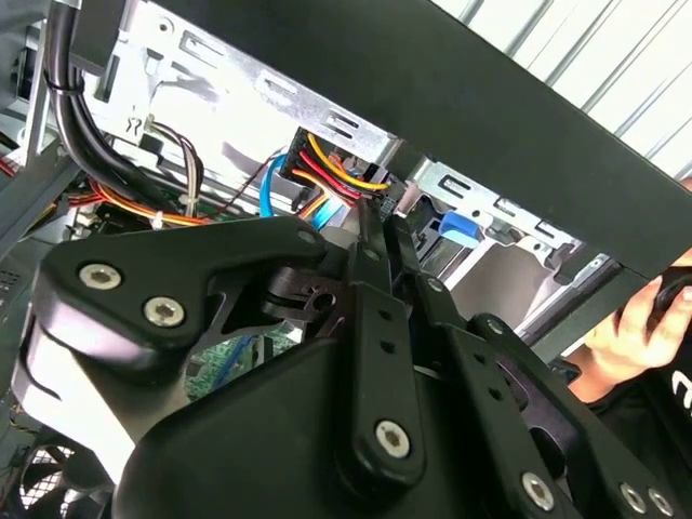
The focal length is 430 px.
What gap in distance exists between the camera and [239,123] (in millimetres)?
297

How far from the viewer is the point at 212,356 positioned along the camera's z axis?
1.374 ft

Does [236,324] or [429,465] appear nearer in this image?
[429,465]

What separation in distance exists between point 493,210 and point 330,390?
0.349 feet

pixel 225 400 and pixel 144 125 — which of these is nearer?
pixel 225 400

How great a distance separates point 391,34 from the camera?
11.6cm

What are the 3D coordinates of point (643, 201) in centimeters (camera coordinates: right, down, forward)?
(10.9, -2.0, 15.5)

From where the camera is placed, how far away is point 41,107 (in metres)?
0.177

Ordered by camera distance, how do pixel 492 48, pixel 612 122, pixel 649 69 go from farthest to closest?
pixel 612 122, pixel 649 69, pixel 492 48

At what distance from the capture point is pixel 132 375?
6.9 centimetres

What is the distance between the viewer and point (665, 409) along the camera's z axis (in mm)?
569

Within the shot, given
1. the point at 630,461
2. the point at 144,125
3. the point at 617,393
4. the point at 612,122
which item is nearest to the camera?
the point at 630,461

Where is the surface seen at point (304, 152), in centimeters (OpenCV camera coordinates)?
(-1.6, -4.0, 16.4)

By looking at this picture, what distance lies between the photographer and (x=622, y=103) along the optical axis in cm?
31.4

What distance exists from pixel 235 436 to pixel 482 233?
5.61 inches

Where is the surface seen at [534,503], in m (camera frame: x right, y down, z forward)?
(0.028, 0.037, 0.063)

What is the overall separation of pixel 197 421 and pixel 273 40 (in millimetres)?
98

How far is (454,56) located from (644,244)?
11.2cm

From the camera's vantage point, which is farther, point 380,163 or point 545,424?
point 380,163

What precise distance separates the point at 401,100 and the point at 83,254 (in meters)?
0.094

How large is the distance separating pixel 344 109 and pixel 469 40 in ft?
0.131

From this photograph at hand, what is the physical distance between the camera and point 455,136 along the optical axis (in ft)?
0.442

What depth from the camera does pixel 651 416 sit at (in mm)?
583
